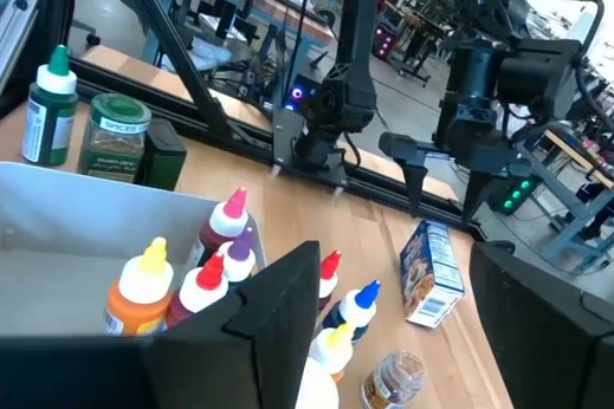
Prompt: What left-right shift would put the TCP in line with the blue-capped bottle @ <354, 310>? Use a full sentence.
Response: The off-center distance of the blue-capped bottle @ <354, 310> from the gripper centerline is 1.8 cm left.

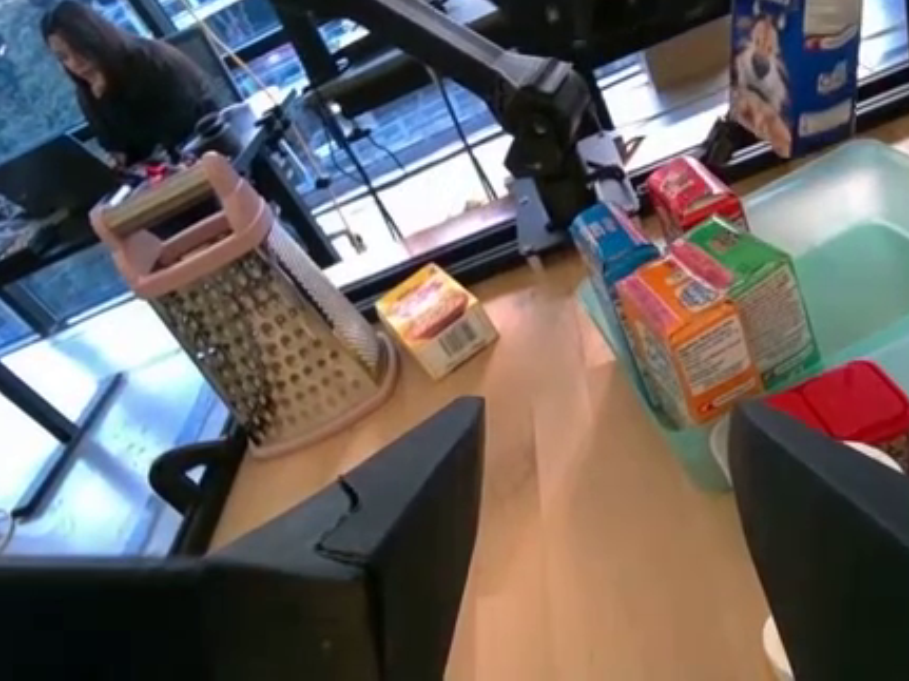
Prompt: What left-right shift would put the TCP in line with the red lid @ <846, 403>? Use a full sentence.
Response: The off-center distance of the red lid @ <846, 403> from the gripper centerline is 13.2 cm right.

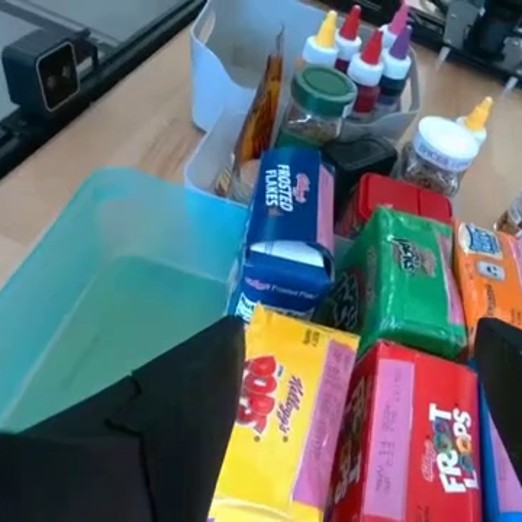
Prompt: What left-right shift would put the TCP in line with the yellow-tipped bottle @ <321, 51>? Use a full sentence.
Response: The off-center distance of the yellow-tipped bottle @ <321, 51> from the gripper centerline is 1.2 cm left.

